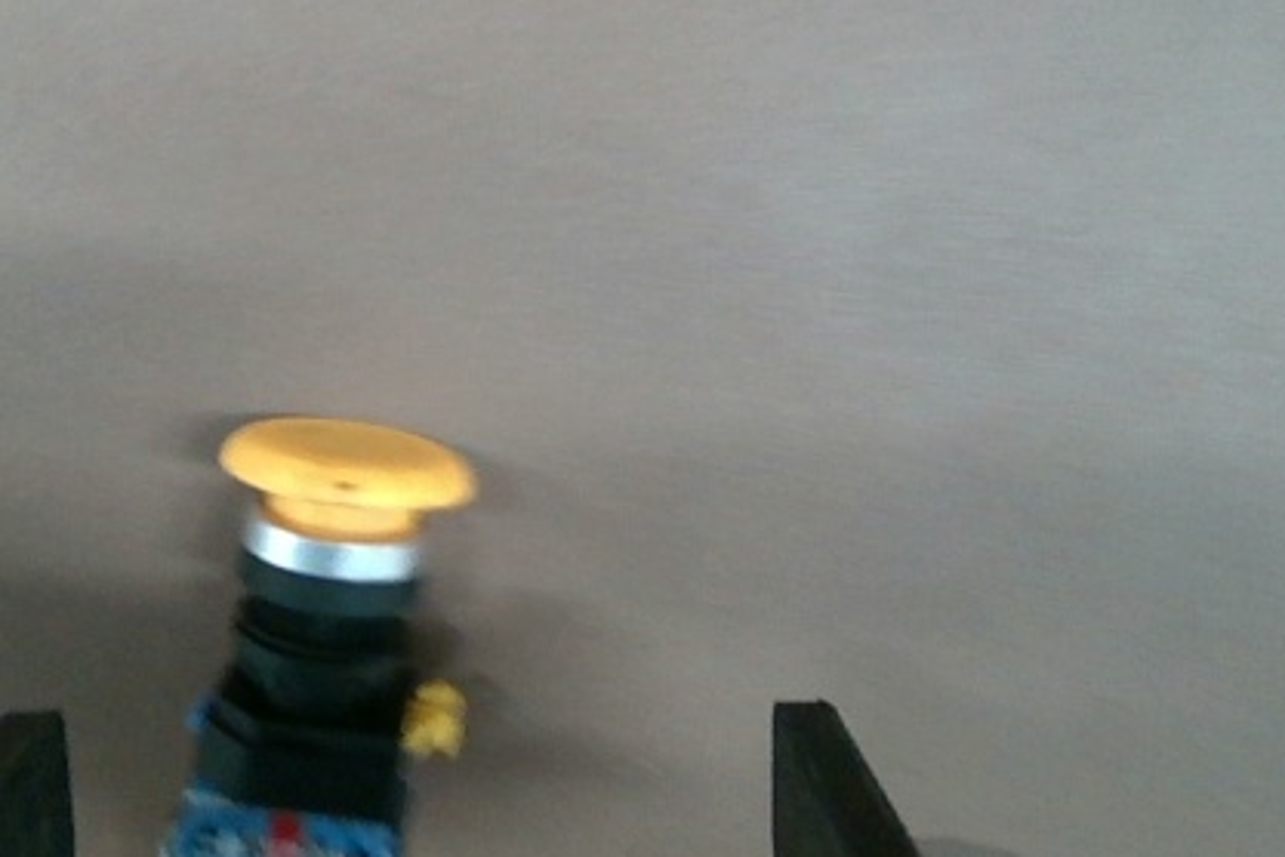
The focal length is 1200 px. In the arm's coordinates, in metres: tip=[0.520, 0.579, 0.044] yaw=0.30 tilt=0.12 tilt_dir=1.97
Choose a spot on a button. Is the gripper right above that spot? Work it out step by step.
Button: pixel (318, 704)
Where the gripper would land: (438, 629)
Offset right in the image ≈ -0.019 m
Offset up in the image ≈ -0.008 m
Image right, in the arm's axes = (cos(yaw), sin(yaw)) = (cos(0.30), sin(0.30)) = (0.955, 0.296)
Image up, in the arm's axes = (-sin(yaw), cos(yaw)) = (-0.296, 0.955)
Move = offset right * image right + offset up * image up = -0.019 * (0.955, 0.296) + (-0.008) * (-0.296, 0.955) = (-0.016, -0.013) m
Target = tip + move = (0.520, 0.579) + (-0.016, -0.013) = (0.504, 0.566) m
Distance to move = sqrt((-0.016)^2 + (-0.013)^2) = 0.021 m
Lined up (within 0.02 m)? 0.021 >= 0.02, so no
